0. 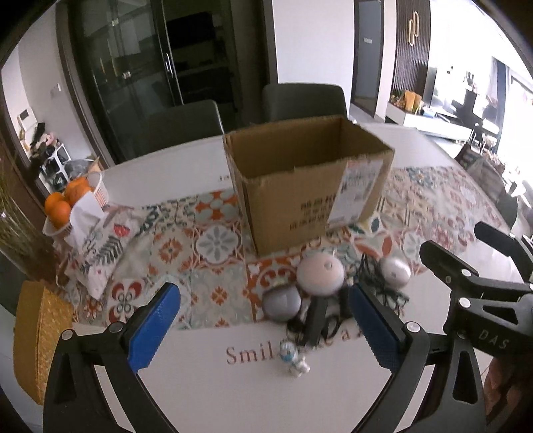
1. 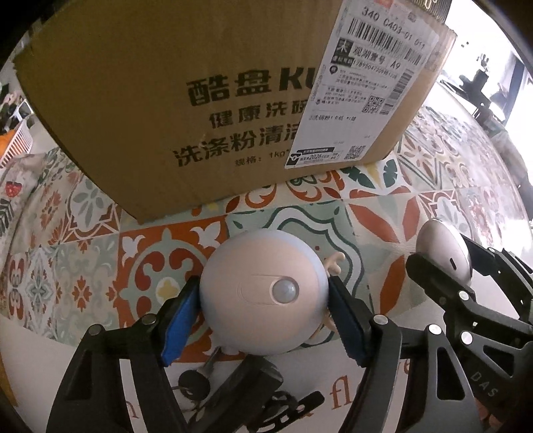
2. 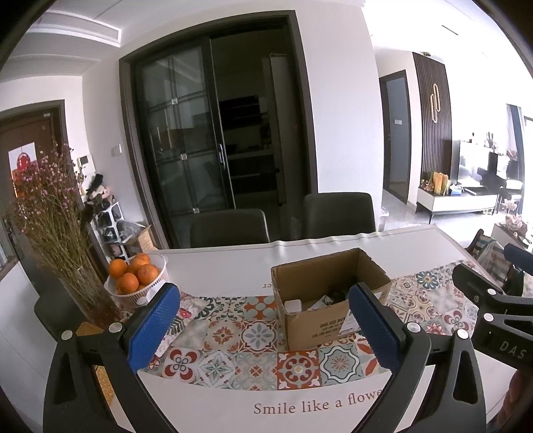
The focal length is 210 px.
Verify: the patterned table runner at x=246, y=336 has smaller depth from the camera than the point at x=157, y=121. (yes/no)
Yes.

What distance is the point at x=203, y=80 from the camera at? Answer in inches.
52 inches.

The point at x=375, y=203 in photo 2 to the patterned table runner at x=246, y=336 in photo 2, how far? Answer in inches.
65 inches.

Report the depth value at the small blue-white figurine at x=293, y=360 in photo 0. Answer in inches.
8 inches.

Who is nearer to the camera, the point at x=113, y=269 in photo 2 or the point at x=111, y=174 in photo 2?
The point at x=113, y=269 in photo 2.

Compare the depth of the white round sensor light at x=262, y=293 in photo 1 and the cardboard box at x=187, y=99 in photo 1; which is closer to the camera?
The cardboard box.

